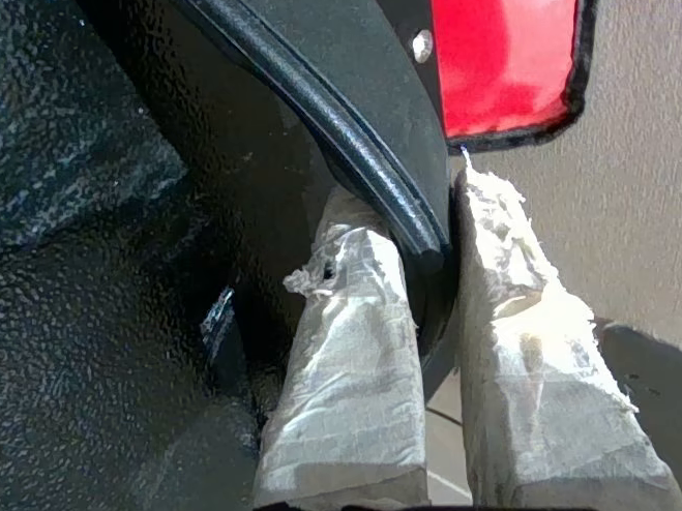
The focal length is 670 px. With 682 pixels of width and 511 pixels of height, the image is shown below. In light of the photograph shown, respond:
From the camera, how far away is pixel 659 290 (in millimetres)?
391

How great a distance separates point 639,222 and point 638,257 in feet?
0.084

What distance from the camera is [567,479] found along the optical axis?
0.074 metres

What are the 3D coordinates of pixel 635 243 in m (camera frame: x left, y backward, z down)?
(-0.171, -0.378, -0.007)

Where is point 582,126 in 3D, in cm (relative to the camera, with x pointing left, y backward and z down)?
(-12.9, -34.7, -6.9)

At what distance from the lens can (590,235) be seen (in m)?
0.393

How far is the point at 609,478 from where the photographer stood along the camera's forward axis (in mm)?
74

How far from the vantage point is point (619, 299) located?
415 millimetres

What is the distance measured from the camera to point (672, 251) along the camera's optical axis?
368 mm

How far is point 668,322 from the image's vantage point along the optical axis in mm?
403

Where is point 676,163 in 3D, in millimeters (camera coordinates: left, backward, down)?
(-171, -330, -47)

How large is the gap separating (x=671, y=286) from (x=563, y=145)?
0.357 ft

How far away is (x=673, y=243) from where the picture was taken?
36.3 cm

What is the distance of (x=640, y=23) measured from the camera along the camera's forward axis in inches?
11.57

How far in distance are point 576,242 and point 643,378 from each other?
11.4cm
